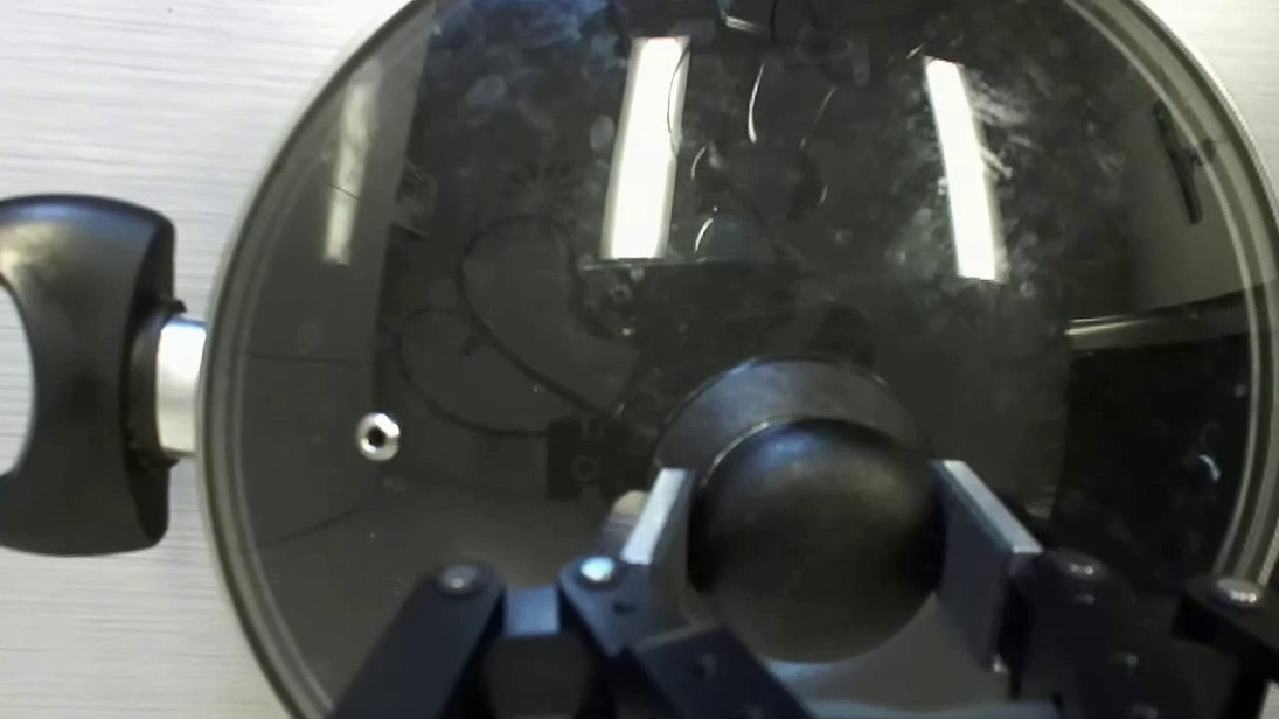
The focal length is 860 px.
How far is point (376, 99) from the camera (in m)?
0.180
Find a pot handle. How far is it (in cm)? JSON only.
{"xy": [85, 374], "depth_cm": 19.4}
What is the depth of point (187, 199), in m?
0.289
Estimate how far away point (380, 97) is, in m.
0.180
